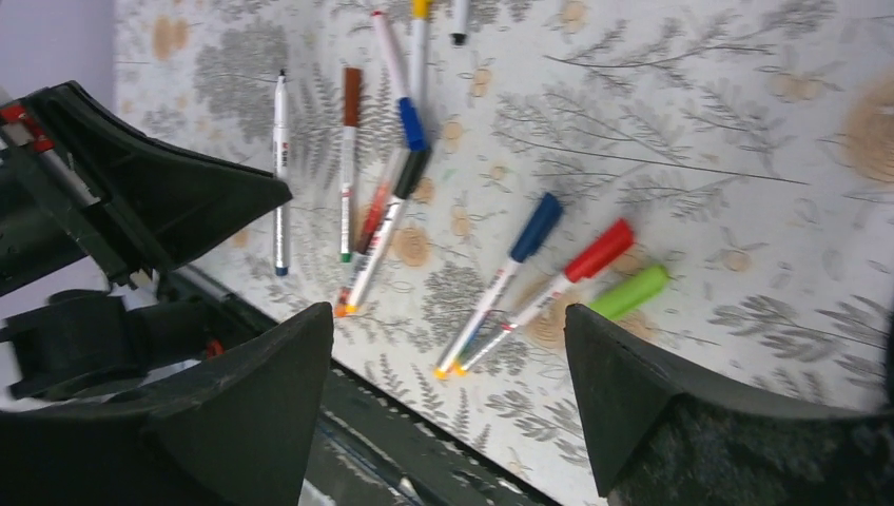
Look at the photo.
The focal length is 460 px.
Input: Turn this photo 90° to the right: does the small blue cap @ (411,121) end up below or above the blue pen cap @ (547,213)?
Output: Above
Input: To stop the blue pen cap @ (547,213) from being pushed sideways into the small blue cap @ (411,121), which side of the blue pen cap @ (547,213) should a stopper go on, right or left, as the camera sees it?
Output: Left
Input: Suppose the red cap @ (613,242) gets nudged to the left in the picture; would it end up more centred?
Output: Yes
